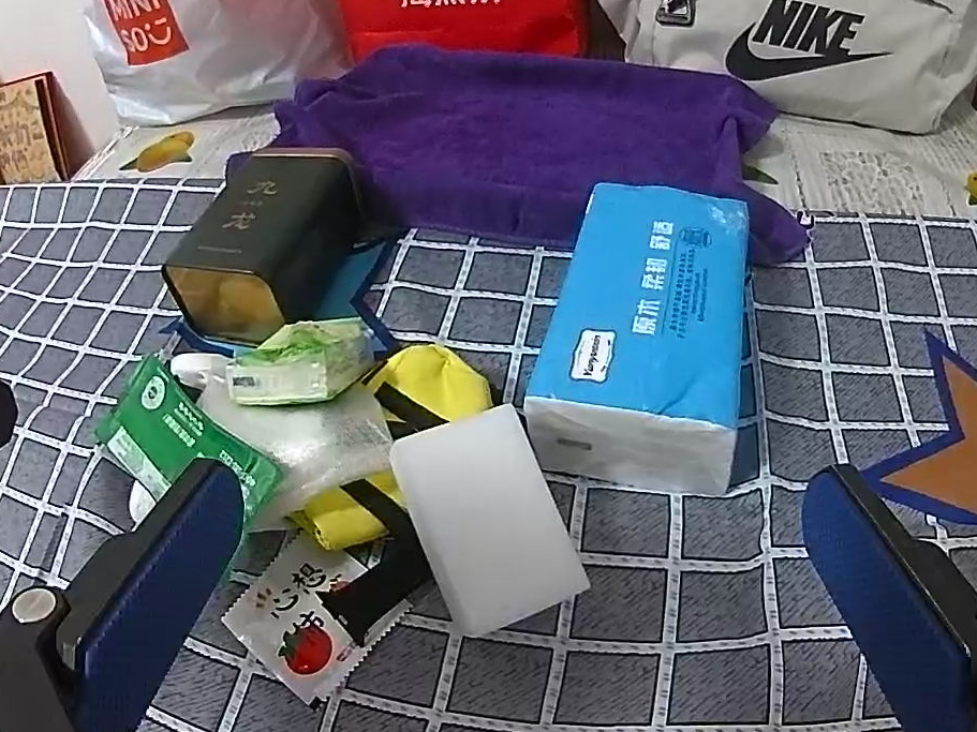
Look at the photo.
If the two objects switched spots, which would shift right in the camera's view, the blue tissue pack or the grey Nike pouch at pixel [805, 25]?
the blue tissue pack
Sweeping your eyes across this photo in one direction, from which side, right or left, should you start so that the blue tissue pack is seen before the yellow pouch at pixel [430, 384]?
right
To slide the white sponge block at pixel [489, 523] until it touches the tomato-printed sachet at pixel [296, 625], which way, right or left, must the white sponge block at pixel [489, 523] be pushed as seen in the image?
left
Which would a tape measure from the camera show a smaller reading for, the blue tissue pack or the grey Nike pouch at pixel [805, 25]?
the blue tissue pack
